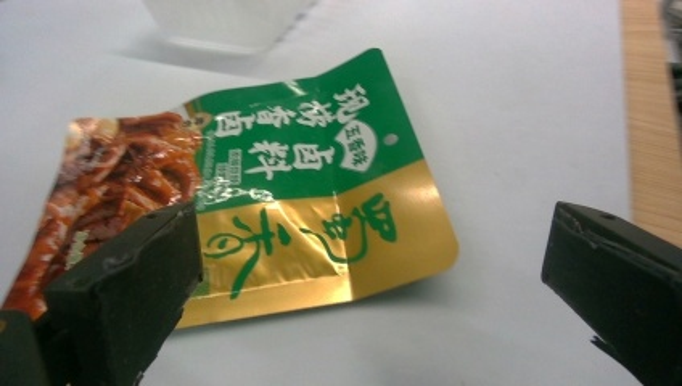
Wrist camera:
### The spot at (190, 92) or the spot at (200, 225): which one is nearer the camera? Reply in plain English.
The spot at (200, 225) is in front.

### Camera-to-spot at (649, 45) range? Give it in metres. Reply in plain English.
Roughly 0.28 m from the viewpoint.

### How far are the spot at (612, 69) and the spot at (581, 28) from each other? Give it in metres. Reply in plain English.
About 0.06 m apart.

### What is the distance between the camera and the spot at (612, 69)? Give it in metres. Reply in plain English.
The depth is 0.26 m.

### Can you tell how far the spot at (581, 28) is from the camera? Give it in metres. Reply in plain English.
Maybe 0.30 m.

